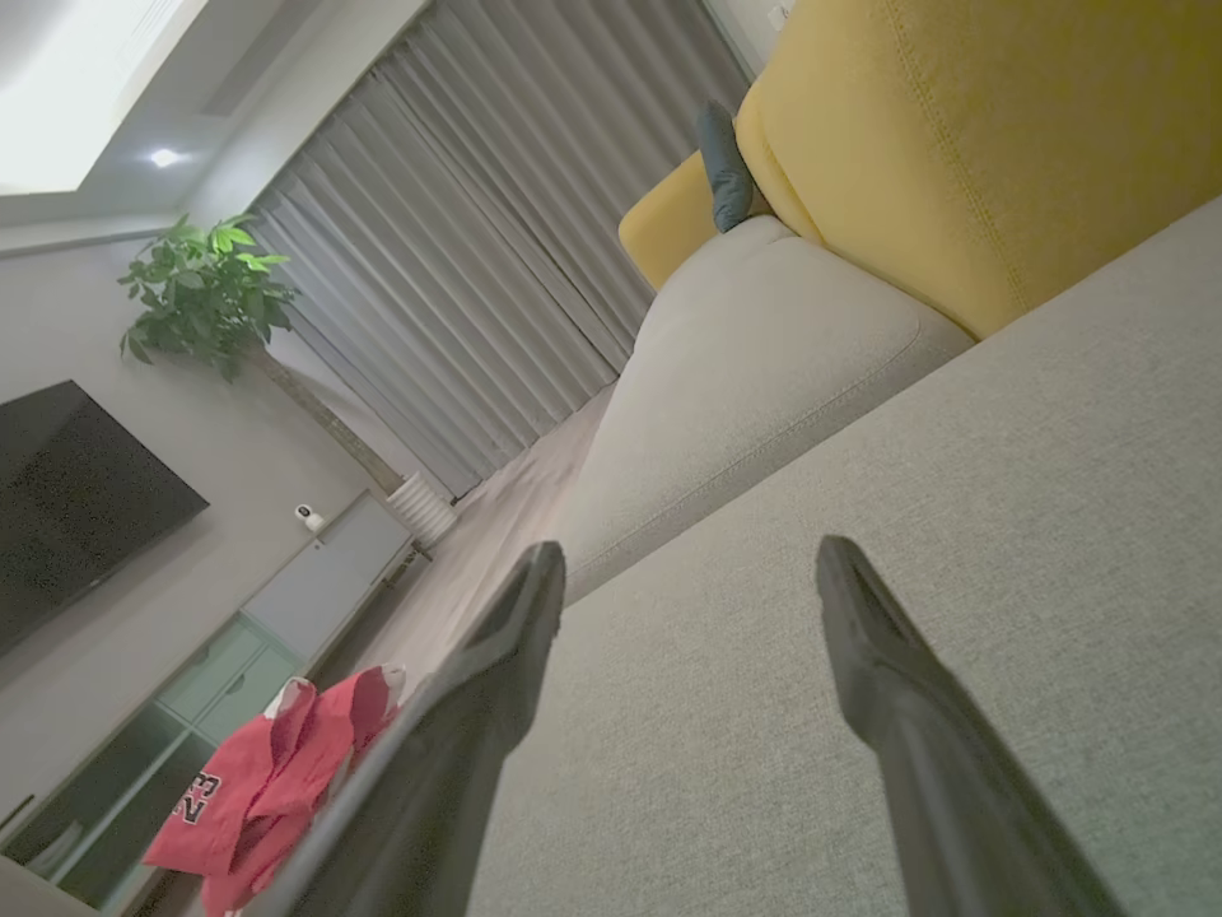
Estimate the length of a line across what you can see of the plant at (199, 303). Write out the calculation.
Actual size: about 79.4 cm
Endpoints: (138, 359), (262, 248)
Size in the image = sqrt((262 - 138)^2 + (359 - 248)^2) = 166 px
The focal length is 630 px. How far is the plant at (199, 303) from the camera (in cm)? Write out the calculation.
Distance = focal length * actual size / size in the image = 630 * 79.4 / 166 = 301.3 cm
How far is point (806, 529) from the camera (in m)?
0.36
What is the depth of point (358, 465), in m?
3.75
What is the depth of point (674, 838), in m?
0.25
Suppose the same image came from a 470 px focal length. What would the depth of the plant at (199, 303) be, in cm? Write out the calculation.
Distance = focal length * actual size / size in the image = 470 * 79.4 / 166 = 224.8 cm
